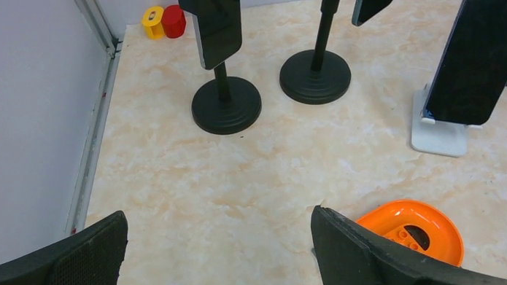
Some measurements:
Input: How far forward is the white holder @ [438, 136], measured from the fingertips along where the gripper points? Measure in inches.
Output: Around 9.2 inches forward.
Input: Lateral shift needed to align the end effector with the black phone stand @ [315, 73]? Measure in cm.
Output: 14.5 centimeters to the right, approximately.
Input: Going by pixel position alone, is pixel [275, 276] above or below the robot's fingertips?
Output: Pixel [275, 276] appears below the robot's fingertips in the image.
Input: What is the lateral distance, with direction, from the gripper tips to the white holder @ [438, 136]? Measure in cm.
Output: From here, 29.1 centimeters to the right.
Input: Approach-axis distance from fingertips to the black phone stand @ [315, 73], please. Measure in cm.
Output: Around 36.1 centimeters to go.
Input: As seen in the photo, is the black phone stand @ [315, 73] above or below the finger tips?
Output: In the photo, the black phone stand @ [315, 73] is above the finger tips.
